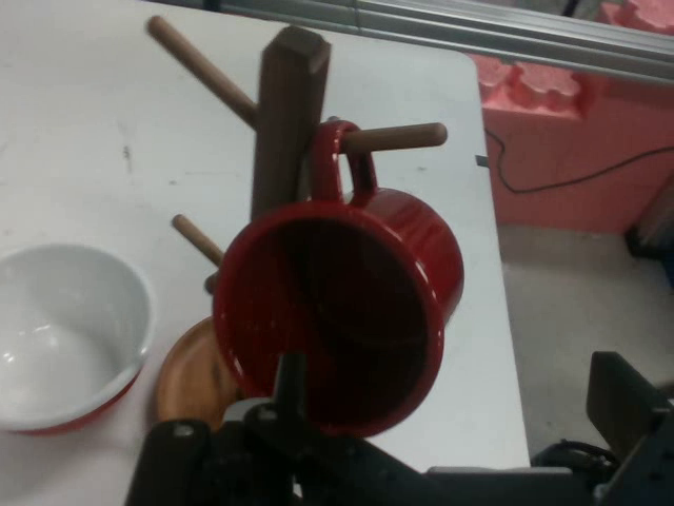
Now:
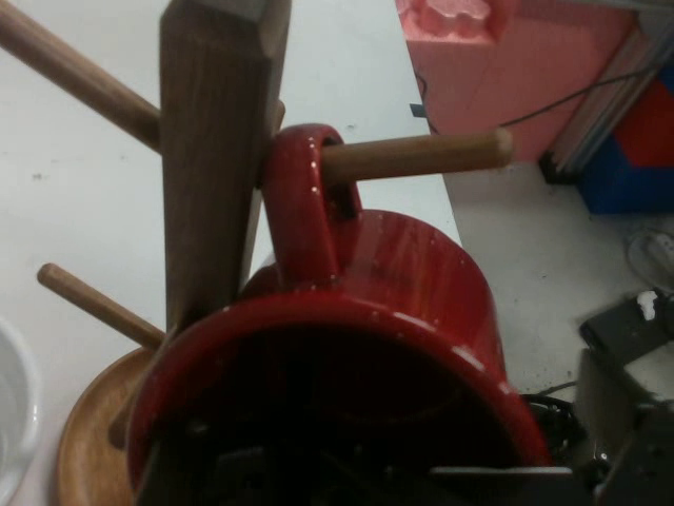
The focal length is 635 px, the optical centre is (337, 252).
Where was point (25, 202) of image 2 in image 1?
[161, 199]
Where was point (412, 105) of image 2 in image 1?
[477, 157]
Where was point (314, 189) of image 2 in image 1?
[334, 154]
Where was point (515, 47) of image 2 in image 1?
[601, 123]
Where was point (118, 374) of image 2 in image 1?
[210, 327]
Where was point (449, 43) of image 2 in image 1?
[538, 115]
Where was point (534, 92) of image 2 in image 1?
[619, 166]
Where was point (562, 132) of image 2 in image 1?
[648, 207]
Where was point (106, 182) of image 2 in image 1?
[221, 192]
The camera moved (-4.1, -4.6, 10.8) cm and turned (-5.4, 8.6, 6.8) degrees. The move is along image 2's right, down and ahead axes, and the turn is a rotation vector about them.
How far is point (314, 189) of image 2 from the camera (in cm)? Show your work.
Same point in image 1: (334, 154)
Lens distortion: small
Corrected for the turn = (334, 154) rotated by (5.4, -8.6, -6.8) degrees = (221, 97)
Disparity in x = 221 − 314 = -93 px
Pixels from centre = 221 − 337 = -116 px
Depth = (focal length × move right − pixels from centre × move ahead) ÷ disparity = (635 × (-4.1) − (-116) × 10.8) ÷ (-93) = (-2603.5 − (-1252.8)) ÷ (-93) = -1350.7 ÷ (-93) = 14.5 cm
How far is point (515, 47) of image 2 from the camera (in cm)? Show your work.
Same point in image 1: (601, 123)
Lens distortion: small
Corrected for the turn = (601, 123) rotated by (5.4, -8.6, -6.8) degrees = (480, 43)
Disparity in x = 480 − 515 = -35 px
Pixels from centre = 480 − 337 = 143 px
Depth = (focal length × move right − pixels from centre × move ahead) ÷ disparity = (635 × (-4.1) − 143 × 10.8) ÷ (-35) = (-2603.5 − 1544.4) ÷ (-35) = -4147.9 ÷ (-35) = 118.5 cm
